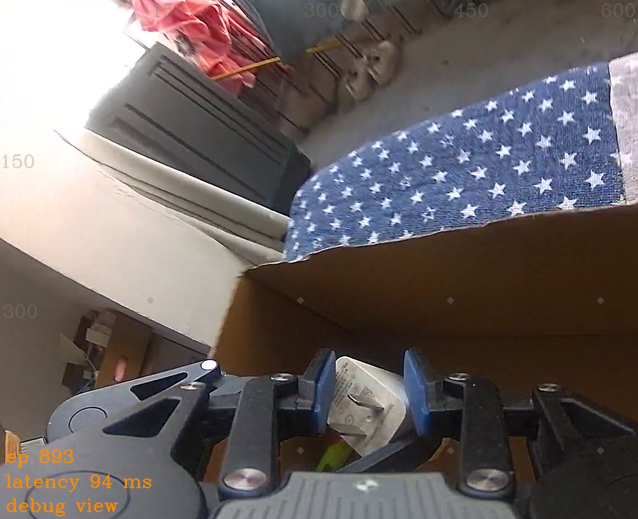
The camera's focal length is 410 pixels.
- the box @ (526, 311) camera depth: 19.7 cm
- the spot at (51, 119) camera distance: 97.0 cm
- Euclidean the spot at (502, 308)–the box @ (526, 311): 1.3 cm
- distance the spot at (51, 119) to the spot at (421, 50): 132.8 cm
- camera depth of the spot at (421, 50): 142.4 cm
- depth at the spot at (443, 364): 24.9 cm
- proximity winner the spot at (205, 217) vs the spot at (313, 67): the spot at (205, 217)
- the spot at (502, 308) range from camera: 20.2 cm
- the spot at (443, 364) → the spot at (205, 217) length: 109.9 cm
